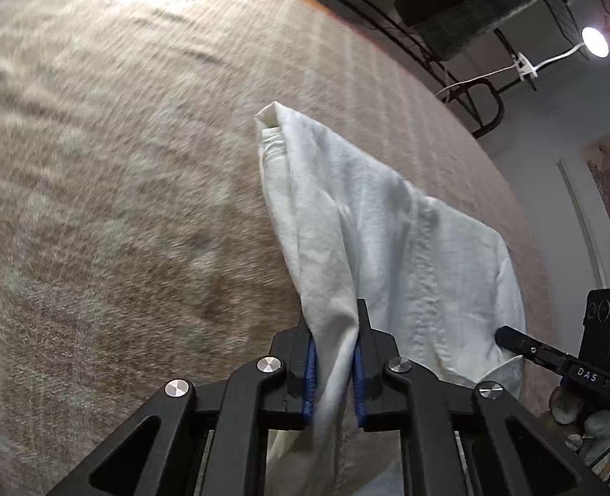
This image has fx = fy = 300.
I'm trying to figure out if point [250, 175] or point [539, 205] is closer to the camera. Which? Point [250, 175].
How far away from the viewer does the tan plaid cover located at [90, 168] sit? 11.1cm.
How far away does the white garment located at [380, 241] sit from the point where this was shot? 16.1cm.
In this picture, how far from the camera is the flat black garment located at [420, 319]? This image doesn't seem to have a flat black garment in it.
Which has more distance from the camera: point [138, 398] or point [159, 213]? Point [159, 213].
